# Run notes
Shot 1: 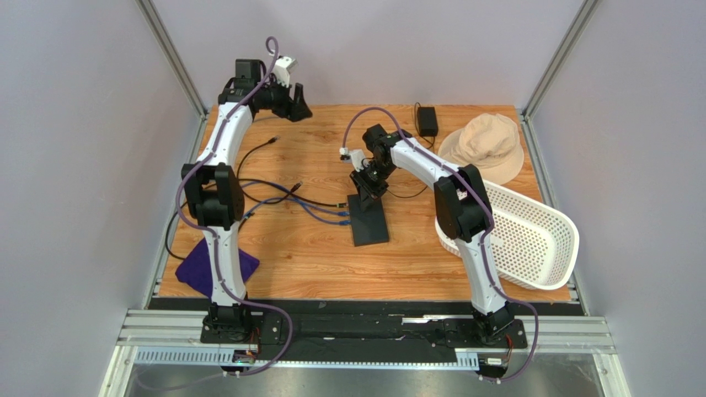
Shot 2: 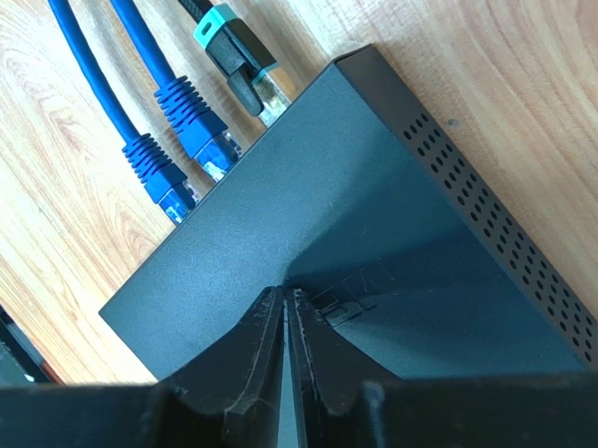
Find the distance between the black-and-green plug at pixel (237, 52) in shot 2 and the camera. approximately 12.8 cm
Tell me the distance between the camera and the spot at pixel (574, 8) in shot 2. approximately 10.6 cm
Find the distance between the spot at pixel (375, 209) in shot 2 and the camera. approximately 12.1 cm
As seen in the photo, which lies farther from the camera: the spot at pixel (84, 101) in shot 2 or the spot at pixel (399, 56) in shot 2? the spot at pixel (84, 101) in shot 2
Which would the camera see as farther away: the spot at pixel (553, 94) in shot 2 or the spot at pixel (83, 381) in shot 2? the spot at pixel (83, 381) in shot 2
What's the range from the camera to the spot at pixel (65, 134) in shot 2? approximately 20.5 cm
